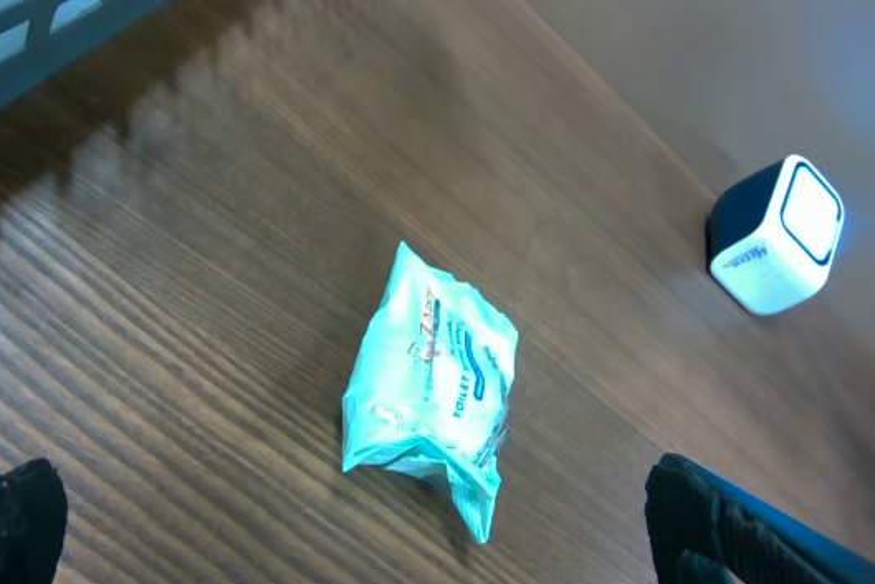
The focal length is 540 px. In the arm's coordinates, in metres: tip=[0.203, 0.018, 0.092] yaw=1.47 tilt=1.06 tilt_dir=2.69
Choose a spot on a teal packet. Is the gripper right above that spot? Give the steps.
Teal packet: at (424, 402)
Going straight down, the gripper lands at: (192, 535)
Gap right in the image ≈ 0.074 m
Gap up in the image ≈ 0.050 m
Image right, in the arm's axes = (cos(yaw), sin(yaw)) = (cos(1.47), sin(1.47)) = (0.101, 0.995)
Image up, in the arm's axes = (-sin(yaw), cos(yaw)) = (-0.995, 0.101)
Move = gap right · image right + gap up · image up = 0.074 · (0.101, 0.995) + 0.050 · (-0.995, 0.101) = (-0.042, 0.079) m
Target = tip + move = (0.203, 0.018) + (-0.042, 0.079) = (0.161, 0.097) m
Length of the move = √((-0.042)² + 0.079²) = 0.089 m
Lined up (within 0.02 m)? 0.089 ≥ 0.02, so no
